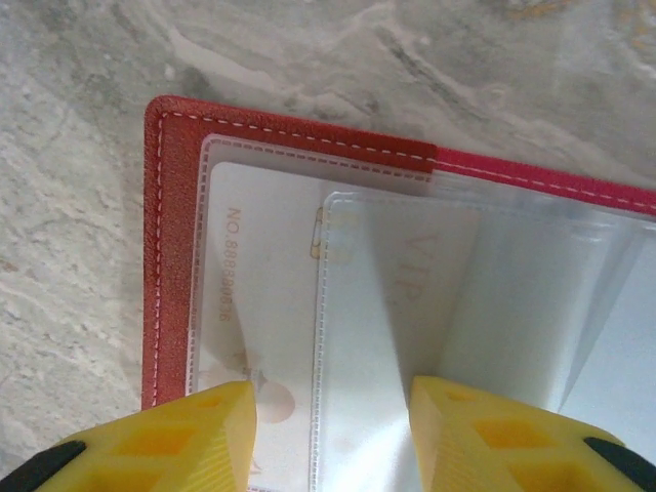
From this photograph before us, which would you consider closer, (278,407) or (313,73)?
(313,73)

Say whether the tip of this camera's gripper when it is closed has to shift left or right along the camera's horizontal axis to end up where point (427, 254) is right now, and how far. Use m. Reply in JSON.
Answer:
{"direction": "right", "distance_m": 0.019}

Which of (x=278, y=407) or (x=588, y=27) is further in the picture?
(x=278, y=407)

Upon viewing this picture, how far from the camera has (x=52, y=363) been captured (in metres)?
0.119

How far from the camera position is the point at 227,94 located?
0.085 metres

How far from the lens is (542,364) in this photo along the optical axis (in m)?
0.086

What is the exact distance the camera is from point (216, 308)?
9.6cm

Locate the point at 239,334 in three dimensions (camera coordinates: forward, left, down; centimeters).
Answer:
(9.7, 2.2, 2.1)

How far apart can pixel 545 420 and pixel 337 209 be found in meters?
0.054

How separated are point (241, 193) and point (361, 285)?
33mm

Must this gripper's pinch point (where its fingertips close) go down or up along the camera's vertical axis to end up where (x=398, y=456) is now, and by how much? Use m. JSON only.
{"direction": "down", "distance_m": 0.018}

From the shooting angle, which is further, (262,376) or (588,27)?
(262,376)

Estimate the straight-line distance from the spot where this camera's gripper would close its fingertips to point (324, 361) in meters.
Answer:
0.009

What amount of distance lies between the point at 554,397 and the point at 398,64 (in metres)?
0.078

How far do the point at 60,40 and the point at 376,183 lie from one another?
0.252 ft

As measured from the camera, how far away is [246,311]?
9.4 cm

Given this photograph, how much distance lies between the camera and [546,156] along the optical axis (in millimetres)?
77

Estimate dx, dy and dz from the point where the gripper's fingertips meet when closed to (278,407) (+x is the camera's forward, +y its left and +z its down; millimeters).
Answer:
(8, 14, 5)

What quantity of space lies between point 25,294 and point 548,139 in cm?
13.8

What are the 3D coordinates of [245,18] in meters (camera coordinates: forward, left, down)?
(0.079, 0.017, -0.045)

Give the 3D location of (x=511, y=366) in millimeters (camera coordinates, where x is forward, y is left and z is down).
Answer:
(87, -40, 26)

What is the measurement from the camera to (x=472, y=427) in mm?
68

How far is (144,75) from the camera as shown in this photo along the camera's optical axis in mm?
87

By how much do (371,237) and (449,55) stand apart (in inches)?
1.49

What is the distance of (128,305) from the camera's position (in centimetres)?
10.7
